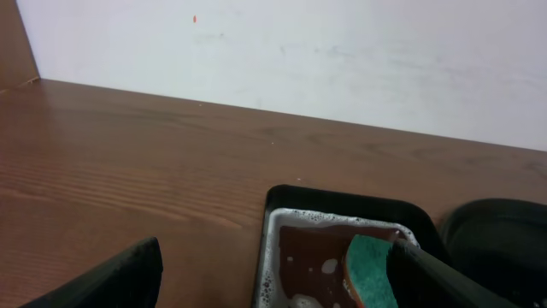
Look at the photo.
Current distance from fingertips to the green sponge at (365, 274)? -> 7.5 inches.
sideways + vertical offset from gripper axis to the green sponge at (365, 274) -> Right: 3.2 inches, then down: 5.3 inches.
